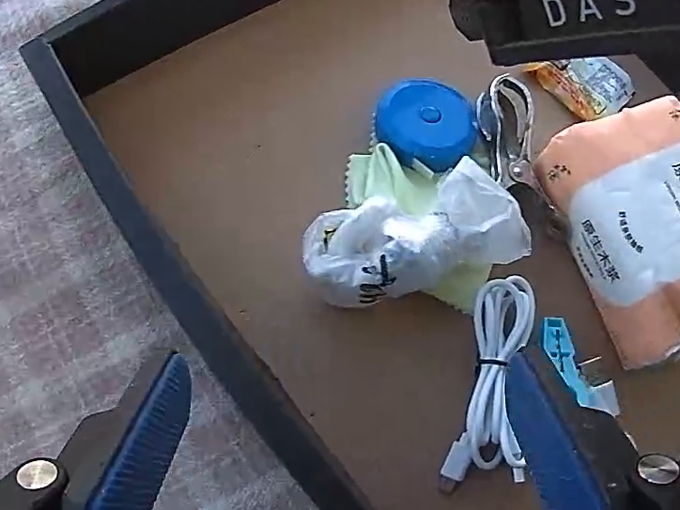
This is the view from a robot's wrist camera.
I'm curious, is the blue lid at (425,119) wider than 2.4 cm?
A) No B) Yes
B) Yes
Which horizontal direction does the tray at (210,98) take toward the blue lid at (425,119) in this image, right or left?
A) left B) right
B) right
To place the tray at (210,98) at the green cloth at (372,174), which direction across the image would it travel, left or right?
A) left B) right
B) right
